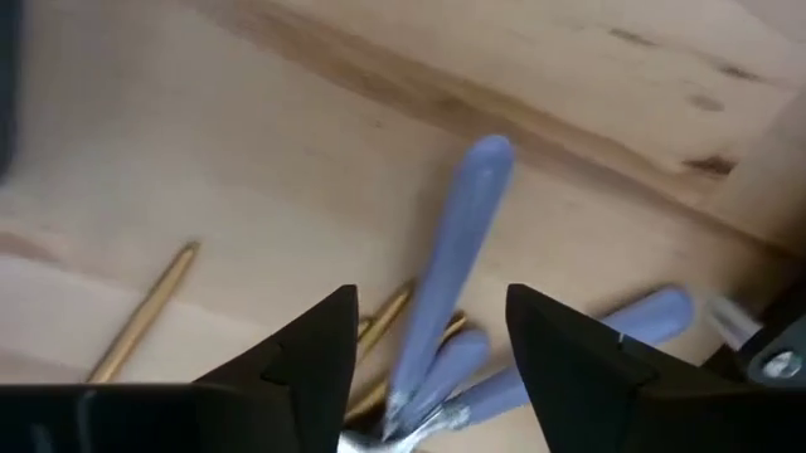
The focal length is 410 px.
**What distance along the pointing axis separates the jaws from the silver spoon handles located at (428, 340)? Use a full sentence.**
In the pointing direction, the distance still to close between the jaws and the silver spoon handles located at (428, 340) is 0.014 metres.

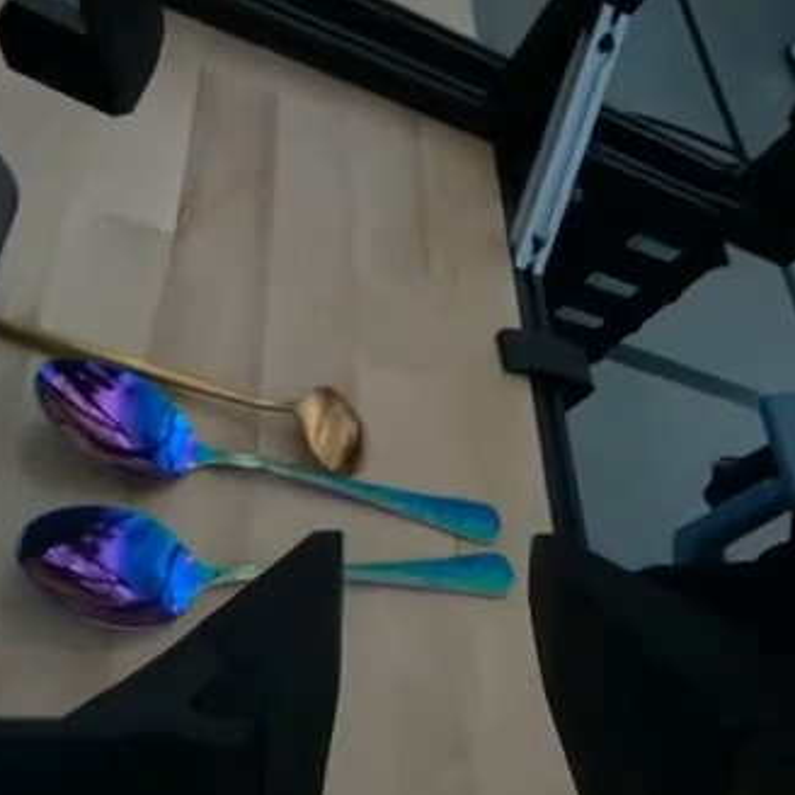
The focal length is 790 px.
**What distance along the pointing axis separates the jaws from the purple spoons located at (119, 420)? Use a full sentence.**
In the pointing direction, the distance still to close between the jaws and the purple spoons located at (119, 420) is 0.163 metres.

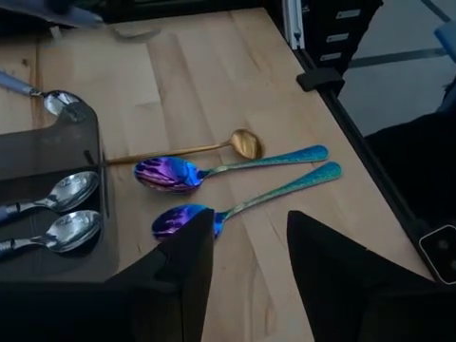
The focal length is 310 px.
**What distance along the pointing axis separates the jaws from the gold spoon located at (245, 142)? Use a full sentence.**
In the pointing direction, the distance still to close between the jaws and the gold spoon located at (245, 142) is 0.221 metres.

